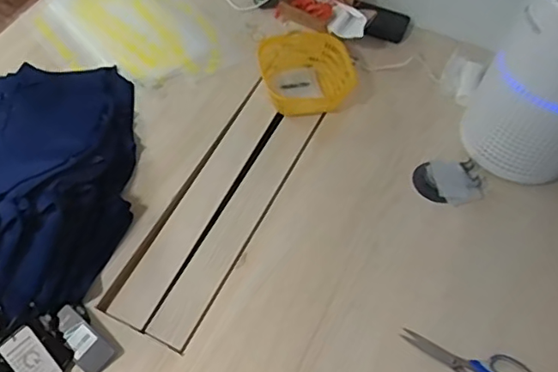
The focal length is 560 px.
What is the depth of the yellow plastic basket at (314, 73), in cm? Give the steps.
Edge pixels: (259, 72), (357, 72)
Physical size ≈ 18.5 cm
Size in the image = 357 - 259 = 98 px
Distance from the camera = focal length × physical size / size in the image = 560 × 18.5 / 98 = 105.7 cm
